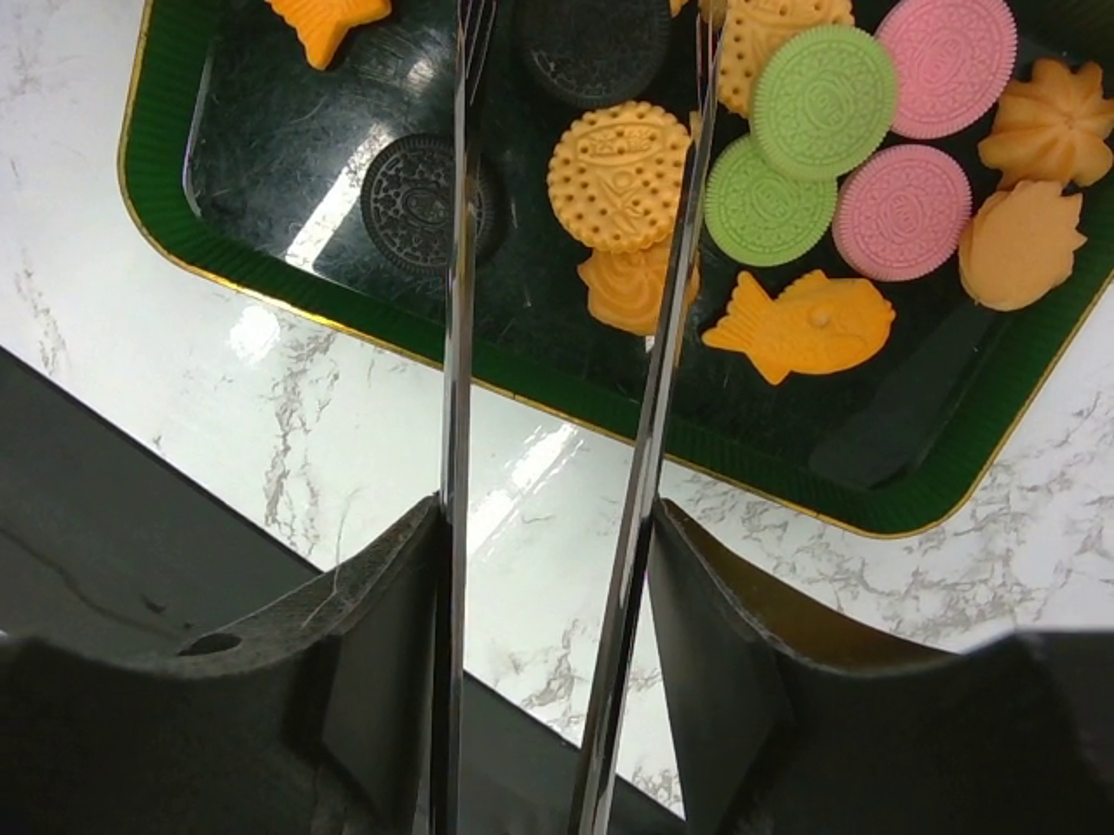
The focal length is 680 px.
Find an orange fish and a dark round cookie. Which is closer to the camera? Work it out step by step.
Orange fish: at (825, 326), depth ≈ 23.0 cm
Dark round cookie: at (594, 53), depth ≈ 20.3 cm
Compare the depths: 20.3 < 23.0
Closer to the camera: dark round cookie
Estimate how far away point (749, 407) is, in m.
0.257
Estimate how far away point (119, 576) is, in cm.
28.9
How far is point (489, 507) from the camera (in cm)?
27.8
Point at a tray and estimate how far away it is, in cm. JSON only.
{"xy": [249, 146], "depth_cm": 23.4}
